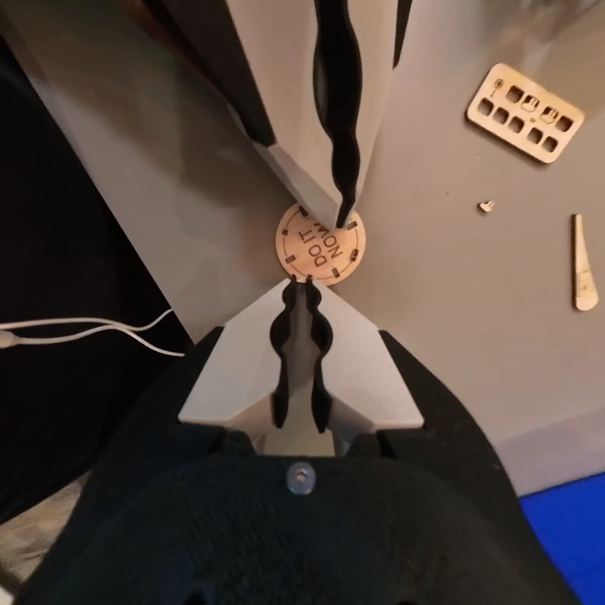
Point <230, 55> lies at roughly 6.4 centimeters from the camera.
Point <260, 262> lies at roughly 15.9 centimeters from the camera.
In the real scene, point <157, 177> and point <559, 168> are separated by 22.1 centimeters, point to point.
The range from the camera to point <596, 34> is 11.9 centimeters.
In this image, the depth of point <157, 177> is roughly 14.6 centimeters.
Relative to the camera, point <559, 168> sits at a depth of 13.6 centimeters.
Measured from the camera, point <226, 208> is 15.0 centimeters away.
